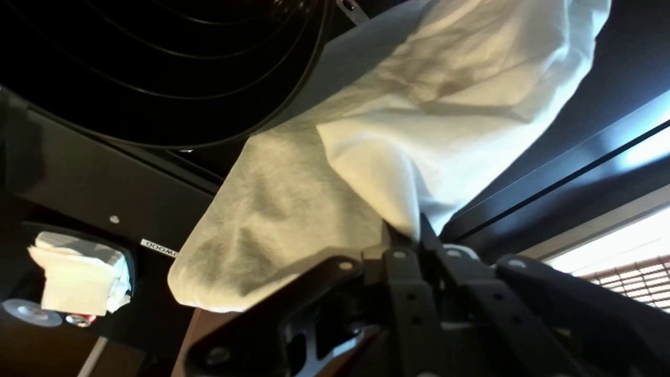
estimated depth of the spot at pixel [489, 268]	5 inches
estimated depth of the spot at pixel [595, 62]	19 inches
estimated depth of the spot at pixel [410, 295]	4 inches
